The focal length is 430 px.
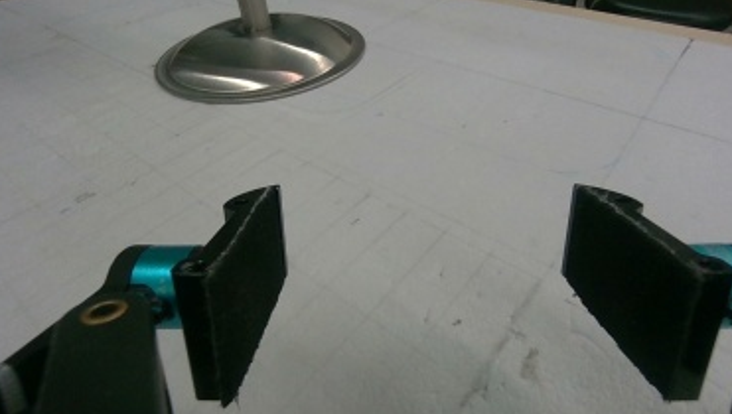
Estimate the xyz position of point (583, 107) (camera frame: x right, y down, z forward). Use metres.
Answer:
(0.120, -0.055, 0.232)

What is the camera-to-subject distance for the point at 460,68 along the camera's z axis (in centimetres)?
27.6

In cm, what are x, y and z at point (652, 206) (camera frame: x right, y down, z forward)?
(11.9, 0.0, 17.3)

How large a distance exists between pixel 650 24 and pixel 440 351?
32.0cm

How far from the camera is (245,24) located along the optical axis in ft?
0.97

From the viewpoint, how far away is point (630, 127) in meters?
0.21

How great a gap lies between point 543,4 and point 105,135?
0.34 metres

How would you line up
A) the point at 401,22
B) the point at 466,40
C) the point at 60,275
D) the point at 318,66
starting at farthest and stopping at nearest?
1. the point at 401,22
2. the point at 466,40
3. the point at 318,66
4. the point at 60,275

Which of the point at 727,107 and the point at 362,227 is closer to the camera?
the point at 362,227

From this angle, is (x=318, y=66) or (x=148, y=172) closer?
(x=148, y=172)

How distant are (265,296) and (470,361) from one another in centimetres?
7.3

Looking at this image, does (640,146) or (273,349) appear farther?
(640,146)

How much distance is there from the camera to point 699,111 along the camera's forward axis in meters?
0.22

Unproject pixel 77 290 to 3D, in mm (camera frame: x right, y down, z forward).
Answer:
(-106, 31, 161)

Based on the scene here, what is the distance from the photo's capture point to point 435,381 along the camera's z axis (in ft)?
0.41

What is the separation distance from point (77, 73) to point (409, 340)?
30.8cm

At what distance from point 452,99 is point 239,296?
201mm

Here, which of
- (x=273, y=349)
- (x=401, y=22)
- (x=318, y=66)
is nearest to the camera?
(x=273, y=349)

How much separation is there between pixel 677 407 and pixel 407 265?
0.293ft

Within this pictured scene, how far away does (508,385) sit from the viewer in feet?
0.41

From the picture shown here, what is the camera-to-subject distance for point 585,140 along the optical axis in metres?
0.21

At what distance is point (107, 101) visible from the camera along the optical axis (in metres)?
0.27

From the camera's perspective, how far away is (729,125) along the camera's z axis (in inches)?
8.29
